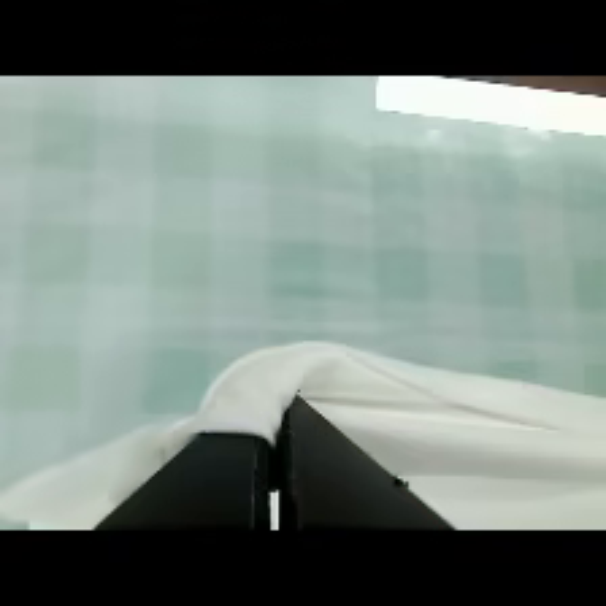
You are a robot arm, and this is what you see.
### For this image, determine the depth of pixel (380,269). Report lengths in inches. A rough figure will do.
18 in

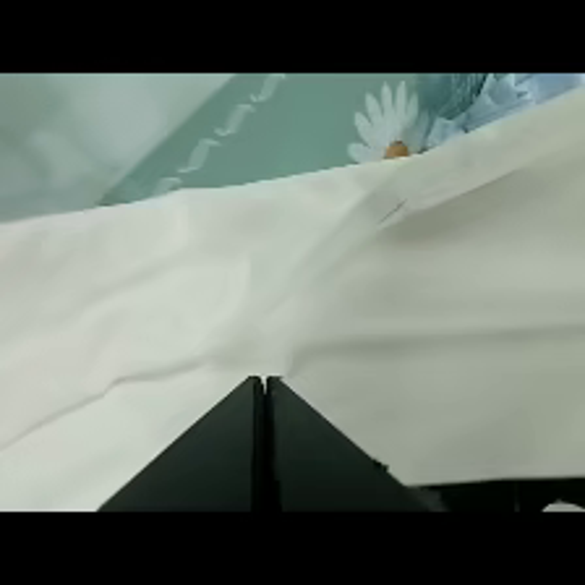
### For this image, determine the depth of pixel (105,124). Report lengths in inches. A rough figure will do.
12 in

